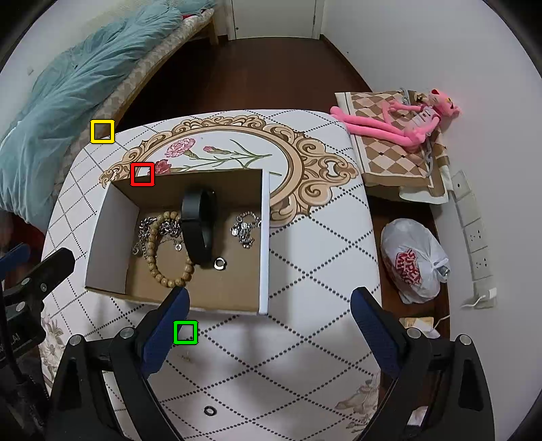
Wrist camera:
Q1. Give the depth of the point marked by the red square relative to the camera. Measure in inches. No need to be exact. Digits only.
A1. 10

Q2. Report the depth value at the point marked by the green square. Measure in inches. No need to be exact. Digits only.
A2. 8

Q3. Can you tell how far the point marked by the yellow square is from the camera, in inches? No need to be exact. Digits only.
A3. 16

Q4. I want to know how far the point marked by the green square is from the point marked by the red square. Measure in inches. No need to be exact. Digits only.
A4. 9

